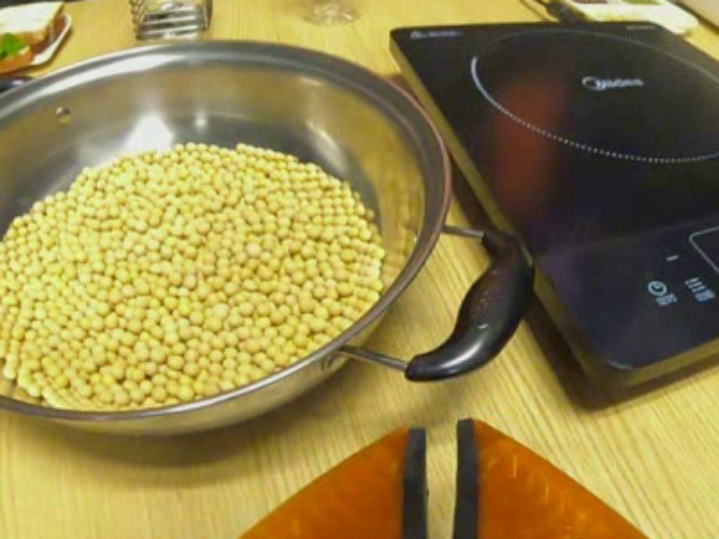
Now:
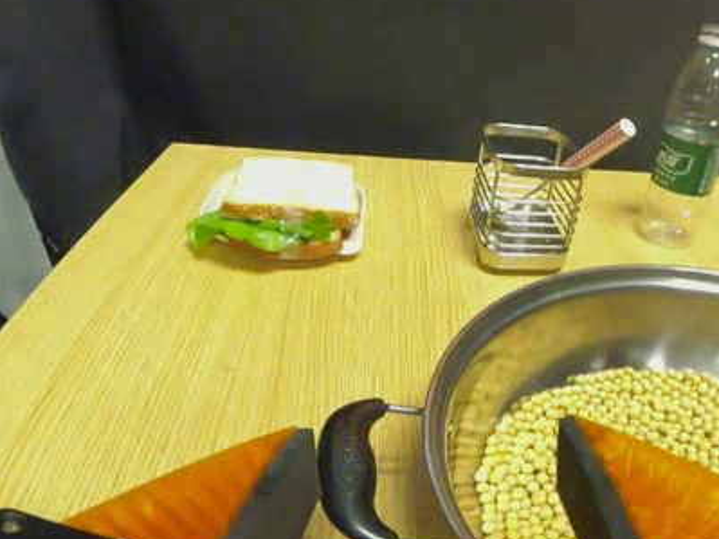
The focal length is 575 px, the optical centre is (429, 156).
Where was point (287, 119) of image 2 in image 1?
out of view
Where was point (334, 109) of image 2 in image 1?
out of view
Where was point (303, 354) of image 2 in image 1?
out of view
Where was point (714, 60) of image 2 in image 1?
out of view
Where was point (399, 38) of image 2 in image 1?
out of view
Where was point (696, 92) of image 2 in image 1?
out of view
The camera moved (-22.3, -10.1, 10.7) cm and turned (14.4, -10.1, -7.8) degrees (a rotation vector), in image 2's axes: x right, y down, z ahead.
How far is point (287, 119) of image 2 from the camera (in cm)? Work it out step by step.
Same point in image 1: out of view, so can't triangulate
Estimated depth ≈ 76.6 cm
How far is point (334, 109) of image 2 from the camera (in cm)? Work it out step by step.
Same point in image 1: out of view, so can't triangulate
Estimated depth ≈ 76.3 cm
